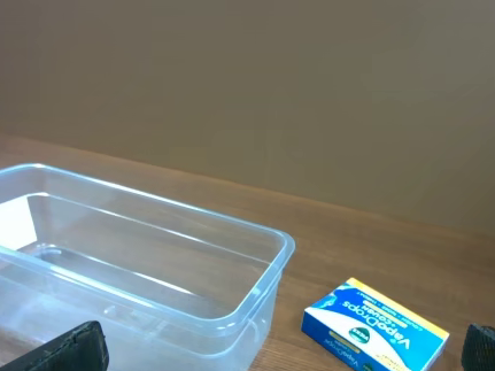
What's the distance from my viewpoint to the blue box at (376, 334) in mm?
331 mm
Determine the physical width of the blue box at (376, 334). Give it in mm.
110 mm
